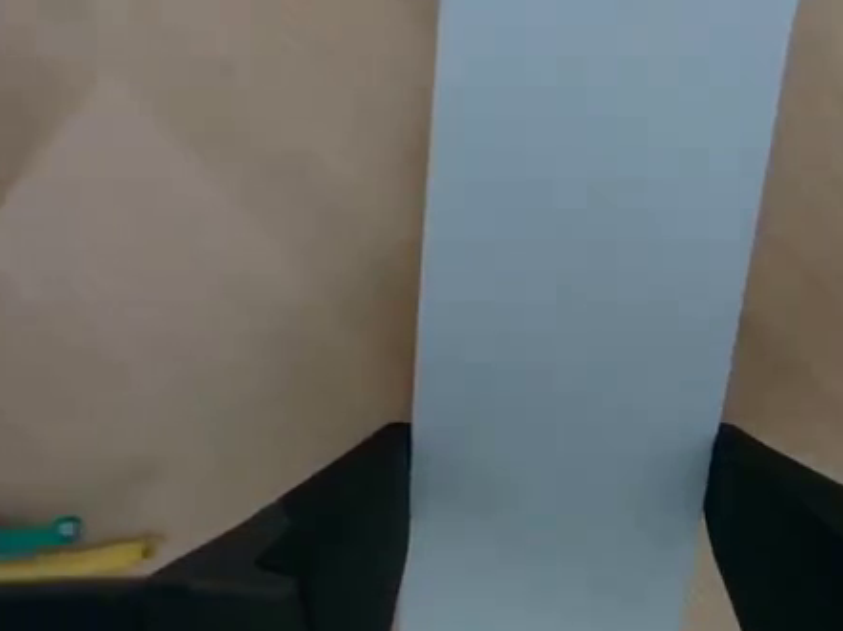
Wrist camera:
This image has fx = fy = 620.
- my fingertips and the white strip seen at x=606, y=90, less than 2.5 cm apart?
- No
